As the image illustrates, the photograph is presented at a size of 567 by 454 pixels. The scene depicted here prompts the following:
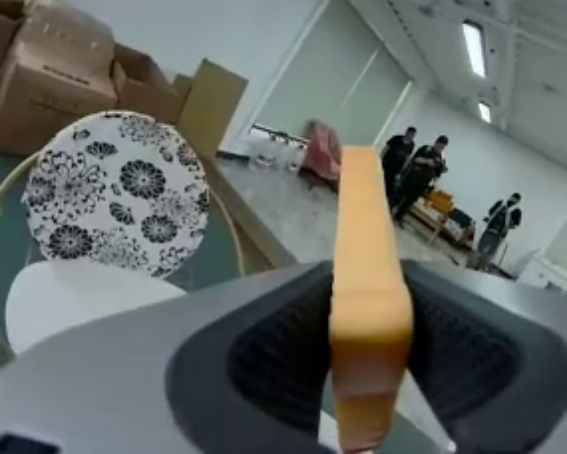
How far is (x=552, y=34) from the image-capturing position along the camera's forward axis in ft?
4.941

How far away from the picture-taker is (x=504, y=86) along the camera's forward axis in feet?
9.875

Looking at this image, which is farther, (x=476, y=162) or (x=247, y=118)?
(x=476, y=162)

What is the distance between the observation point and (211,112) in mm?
2854

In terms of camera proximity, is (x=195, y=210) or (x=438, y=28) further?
(x=438, y=28)

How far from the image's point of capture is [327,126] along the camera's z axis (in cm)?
431.6

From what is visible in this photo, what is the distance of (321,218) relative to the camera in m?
3.653

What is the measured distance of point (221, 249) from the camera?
6.057 ft

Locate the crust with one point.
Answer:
(371, 275)

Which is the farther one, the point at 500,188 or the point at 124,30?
the point at 500,188

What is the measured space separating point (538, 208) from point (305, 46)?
539.8cm

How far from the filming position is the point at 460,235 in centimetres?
539.2

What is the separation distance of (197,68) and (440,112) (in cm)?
532.3

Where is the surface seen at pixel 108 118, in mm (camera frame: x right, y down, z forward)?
(-368, -195, 575)

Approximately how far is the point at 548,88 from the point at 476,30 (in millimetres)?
1627

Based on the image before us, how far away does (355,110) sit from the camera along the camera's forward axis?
4619mm

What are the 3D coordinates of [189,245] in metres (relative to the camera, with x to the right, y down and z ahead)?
(-0.226, 0.051, 0.772)

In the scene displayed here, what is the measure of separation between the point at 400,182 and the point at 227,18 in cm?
364.6
